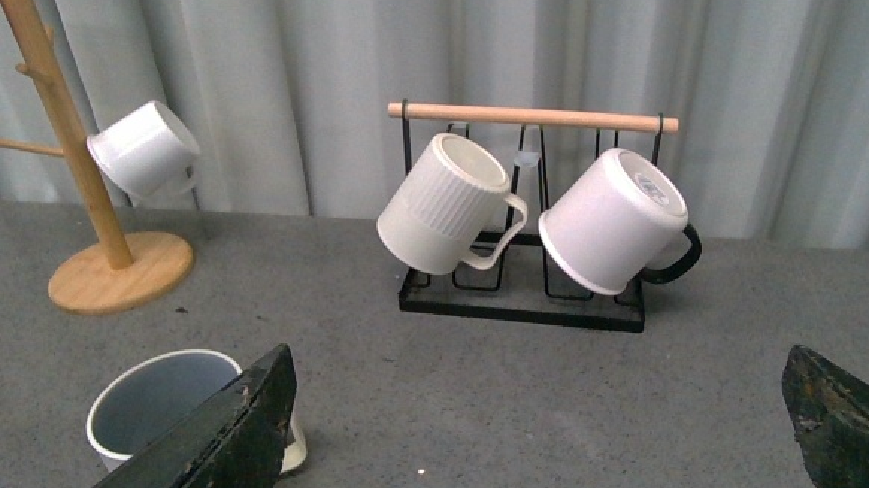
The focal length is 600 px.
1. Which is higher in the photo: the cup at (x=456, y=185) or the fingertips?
the cup at (x=456, y=185)
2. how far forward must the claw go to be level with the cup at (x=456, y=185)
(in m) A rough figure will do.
0.34 m
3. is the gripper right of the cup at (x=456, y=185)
yep
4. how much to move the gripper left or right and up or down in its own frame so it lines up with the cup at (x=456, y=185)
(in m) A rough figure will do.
left: 0.03 m / down: 0.14 m
